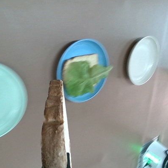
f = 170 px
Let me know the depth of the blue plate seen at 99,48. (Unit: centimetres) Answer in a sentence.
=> In this image, the depth of the blue plate seen at 99,48 is roughly 53.2 centimetres.
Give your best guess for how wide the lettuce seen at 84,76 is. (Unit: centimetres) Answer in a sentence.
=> A gripper closing on the lettuce seen at 84,76 needs an opening of about 10.3 centimetres.
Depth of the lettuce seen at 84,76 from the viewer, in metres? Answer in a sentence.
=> Looking through the camera, the lettuce seen at 84,76 is about 0.510 metres away.
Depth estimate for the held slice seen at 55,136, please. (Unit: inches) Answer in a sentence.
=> The held slice seen at 55,136 sits 5.1 inches from the camera.
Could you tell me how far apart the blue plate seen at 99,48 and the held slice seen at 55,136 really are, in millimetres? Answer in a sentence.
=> In the real scene, the blue plate seen at 99,48 and the held slice seen at 55,136 are separated by 460 millimetres, point to point.
